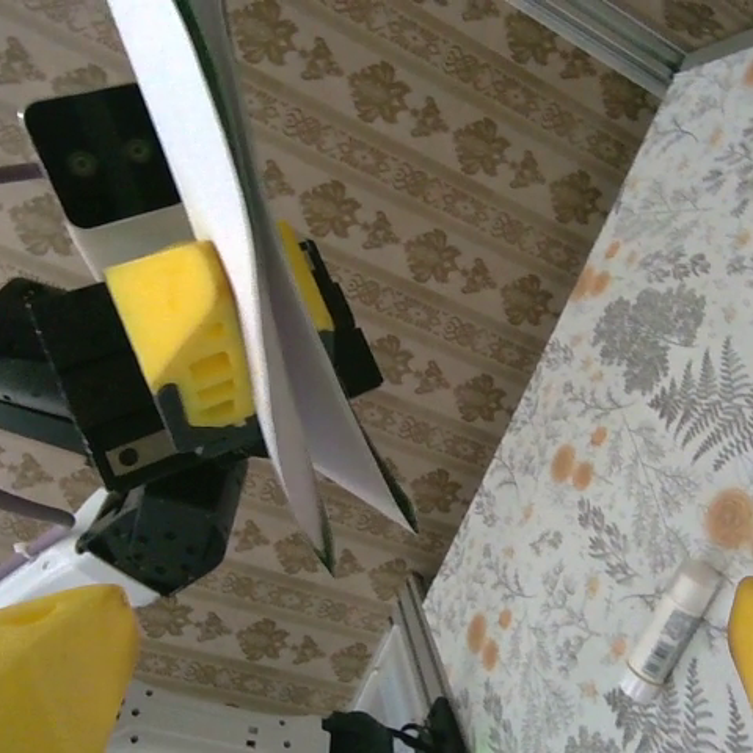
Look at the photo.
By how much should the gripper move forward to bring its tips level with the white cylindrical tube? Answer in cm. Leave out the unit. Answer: 20.8
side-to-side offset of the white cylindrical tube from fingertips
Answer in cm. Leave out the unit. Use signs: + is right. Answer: 15.0
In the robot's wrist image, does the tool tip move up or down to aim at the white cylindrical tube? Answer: down
